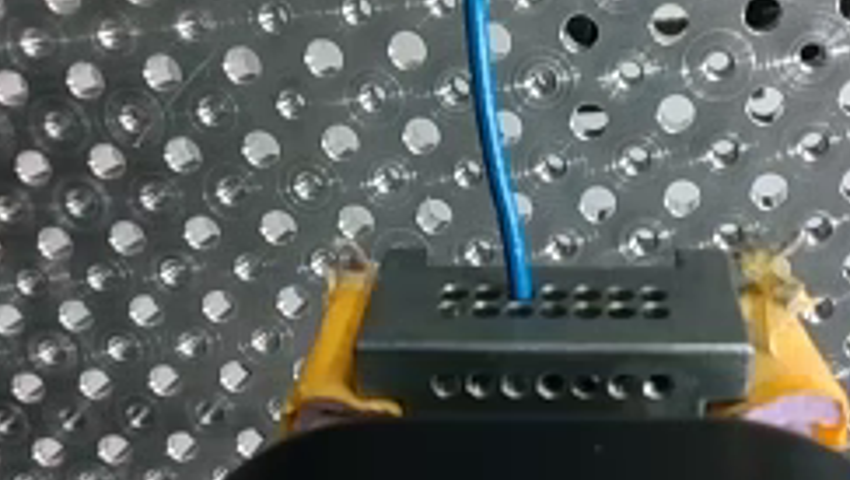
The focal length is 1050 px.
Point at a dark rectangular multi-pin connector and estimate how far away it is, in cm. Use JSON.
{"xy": [627, 338], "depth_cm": 10.9}
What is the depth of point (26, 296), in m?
0.278
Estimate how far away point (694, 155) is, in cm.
26.5
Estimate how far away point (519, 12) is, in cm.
25.5
